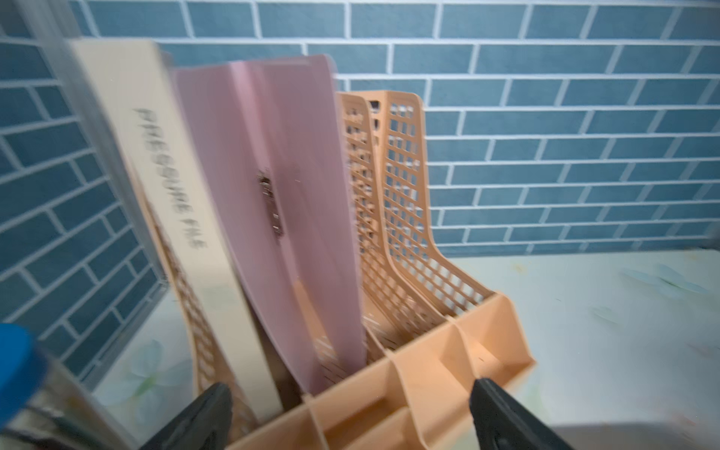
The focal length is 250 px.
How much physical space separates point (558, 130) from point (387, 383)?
0.480 m

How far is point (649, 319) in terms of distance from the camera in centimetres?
39.7

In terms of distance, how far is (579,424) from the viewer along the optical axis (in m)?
0.276

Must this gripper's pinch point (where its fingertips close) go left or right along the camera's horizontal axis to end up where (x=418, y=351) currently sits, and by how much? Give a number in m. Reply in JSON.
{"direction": "right", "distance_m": 0.065}

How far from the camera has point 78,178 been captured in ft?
1.199

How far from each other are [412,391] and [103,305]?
47.8cm

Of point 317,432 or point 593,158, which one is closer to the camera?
point 317,432

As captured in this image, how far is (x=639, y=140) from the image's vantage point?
445mm

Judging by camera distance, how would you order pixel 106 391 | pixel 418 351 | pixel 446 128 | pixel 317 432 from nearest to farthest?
pixel 317 432, pixel 418 351, pixel 106 391, pixel 446 128

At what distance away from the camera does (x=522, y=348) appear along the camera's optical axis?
0.948 ft

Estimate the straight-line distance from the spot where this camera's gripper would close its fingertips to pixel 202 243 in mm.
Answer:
86

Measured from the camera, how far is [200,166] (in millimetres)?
103

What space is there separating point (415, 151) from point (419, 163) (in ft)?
0.081

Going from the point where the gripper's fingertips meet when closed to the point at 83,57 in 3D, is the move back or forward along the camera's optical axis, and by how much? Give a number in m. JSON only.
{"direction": "back", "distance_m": 0.017}

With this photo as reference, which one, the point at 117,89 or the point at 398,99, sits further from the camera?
the point at 398,99

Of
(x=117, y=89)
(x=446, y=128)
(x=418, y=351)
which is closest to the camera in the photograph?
(x=117, y=89)

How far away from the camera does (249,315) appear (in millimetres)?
138

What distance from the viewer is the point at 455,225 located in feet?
1.703

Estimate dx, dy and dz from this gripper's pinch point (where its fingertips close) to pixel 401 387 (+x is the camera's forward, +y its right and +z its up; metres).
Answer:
(0.128, 0.043, -0.073)

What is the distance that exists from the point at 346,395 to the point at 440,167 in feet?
1.225

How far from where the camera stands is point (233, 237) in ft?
0.414

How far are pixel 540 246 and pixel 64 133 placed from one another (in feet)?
2.799

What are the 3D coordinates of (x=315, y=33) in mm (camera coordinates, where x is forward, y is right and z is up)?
(333, -49, 254)

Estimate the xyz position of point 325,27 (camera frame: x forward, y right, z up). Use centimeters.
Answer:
(32.9, -3.5, 25.9)

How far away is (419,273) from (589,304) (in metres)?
0.291

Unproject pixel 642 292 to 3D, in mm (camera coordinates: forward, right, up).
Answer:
(447, 516, -88)

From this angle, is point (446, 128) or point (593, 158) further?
point (593, 158)
